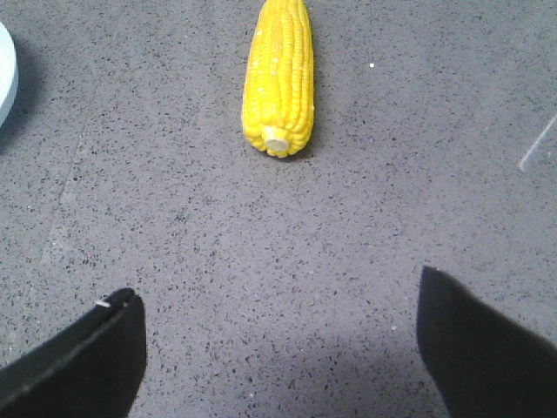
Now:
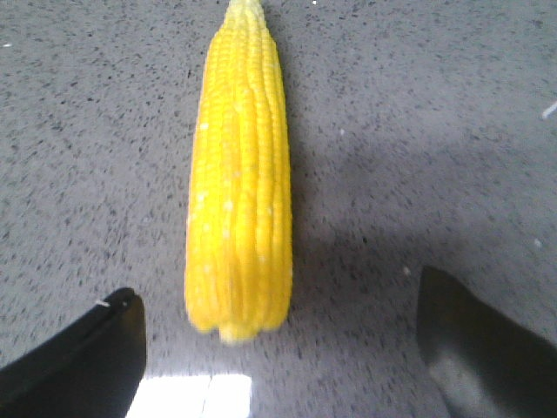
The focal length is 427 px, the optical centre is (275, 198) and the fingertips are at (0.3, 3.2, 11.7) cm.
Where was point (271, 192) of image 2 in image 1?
[302, 60]
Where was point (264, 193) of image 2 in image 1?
[297, 59]
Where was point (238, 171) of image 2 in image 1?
[281, 46]
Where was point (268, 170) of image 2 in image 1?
[300, 49]
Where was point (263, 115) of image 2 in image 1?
[297, 26]
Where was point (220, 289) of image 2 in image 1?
[268, 98]
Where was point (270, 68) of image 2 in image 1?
[302, 10]
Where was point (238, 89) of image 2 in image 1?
[283, 13]
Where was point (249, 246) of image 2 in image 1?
[287, 80]
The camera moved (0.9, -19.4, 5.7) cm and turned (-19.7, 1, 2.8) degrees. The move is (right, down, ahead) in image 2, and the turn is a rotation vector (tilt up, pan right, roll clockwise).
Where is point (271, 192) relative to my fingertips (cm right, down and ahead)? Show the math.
In image 1: (302, 60)
Lens distortion: small
With the camera's turn undone = (302, 60) rotated by (19.7, -1, -2.8) degrees = (287, -132)
Parallax in y = -132 - 192 = -324 px
Pixels from centre = -132 - 198 = -330 px
Depth = (focal length * move down - pixels from centre * move ahead) / parallax = (427 * (-19.4) - (-330) * 5.7) / (-324) = (-8283.8 - (-1881)) / (-324) = -6402.8 / (-324) = 19.8 cm
Right of the camera = (x - centre x) * depth / focal length = (271 - 275) * 19.8 / 427 = -0.2 cm
Down from the camera = (y - centre y) * depth / focal length = (192 - 198) * 19.8 / 427 = -0.3 cm
From the fingertips = (right, down, depth) - fingertips = (-0.2, -0.3, 19.8) - (0.3, 3.2, 11.7) = (-0.5, -3.5, 8.1) cm
Is that point where the fingertips would close? no
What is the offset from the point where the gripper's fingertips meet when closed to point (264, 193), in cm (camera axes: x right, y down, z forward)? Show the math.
In image 1: (297, 59)
Lens distortion: small
With the camera's turn undone = (297, 59) rotated by (19.7, -1, -2.8) degrees = (281, -133)
Parallax in y = -133 - 193 = -326 px
Pixels from centre = -133 - 198 = -331 px
Depth = (focal length * move down - pixels from centre * move ahead) / parallax = (427 * (-19.4) - (-331) * 5.7) / (-326) = (-8283.8 - (-1886.7)) / (-326) = -6397.1 / (-326) = 19.6 cm
Right of the camera = (x - centre x) * depth / focal length = (264 - 275) * 19.6 / 427 = -0.5 cm
Down from the camera = (y - centre y) * depth / focal length = (193 - 198) * 19.6 / 427 = -0.2 cm
From the fingertips = (right, down, depth) - fingertips = (-0.5, -0.2, 19.6) - (0.3, 3.2, 11.7) = (-0.8, -3.4, 7.9) cm
Is that point where the fingertips would close? no
